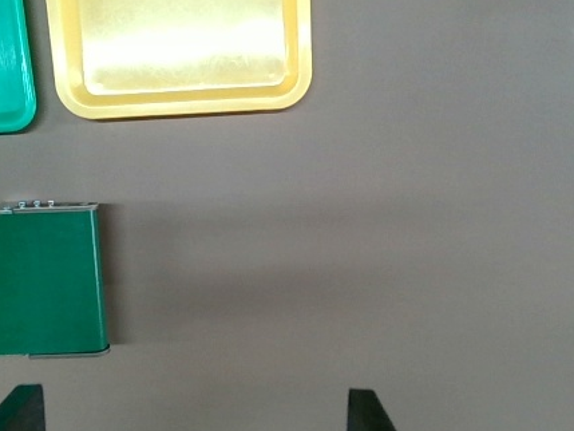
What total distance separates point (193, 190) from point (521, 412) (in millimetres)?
490

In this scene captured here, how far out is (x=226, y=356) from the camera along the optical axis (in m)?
0.614

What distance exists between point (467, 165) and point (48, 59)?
18.69 inches

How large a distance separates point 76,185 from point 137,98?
11.9 cm

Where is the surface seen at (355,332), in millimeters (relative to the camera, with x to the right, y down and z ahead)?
(80, 139, 627)

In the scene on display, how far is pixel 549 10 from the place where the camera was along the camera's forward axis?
22.90 inches

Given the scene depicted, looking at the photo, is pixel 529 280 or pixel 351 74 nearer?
pixel 351 74

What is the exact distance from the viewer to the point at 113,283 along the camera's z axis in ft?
1.908

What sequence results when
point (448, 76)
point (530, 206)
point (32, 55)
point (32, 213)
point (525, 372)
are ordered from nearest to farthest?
point (32, 213) < point (32, 55) < point (448, 76) < point (530, 206) < point (525, 372)

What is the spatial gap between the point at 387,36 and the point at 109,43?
0.297 m

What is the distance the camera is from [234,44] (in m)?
0.548

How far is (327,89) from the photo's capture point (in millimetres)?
569

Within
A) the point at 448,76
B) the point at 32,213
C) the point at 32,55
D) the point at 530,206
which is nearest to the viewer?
the point at 32,213

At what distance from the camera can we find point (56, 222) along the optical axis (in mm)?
497

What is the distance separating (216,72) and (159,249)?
20.6cm

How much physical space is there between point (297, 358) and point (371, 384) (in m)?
0.098

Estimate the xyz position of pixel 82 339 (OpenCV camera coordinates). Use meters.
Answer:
(-0.214, 0.130, 0.522)

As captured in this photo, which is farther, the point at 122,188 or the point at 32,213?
the point at 122,188

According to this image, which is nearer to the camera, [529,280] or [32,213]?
[32,213]

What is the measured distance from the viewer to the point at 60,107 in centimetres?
53.8

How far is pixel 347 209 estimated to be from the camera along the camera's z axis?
0.597 m

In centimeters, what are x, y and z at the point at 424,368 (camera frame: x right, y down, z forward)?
(16.5, 18.6, 64.6)

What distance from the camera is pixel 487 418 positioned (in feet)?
2.195
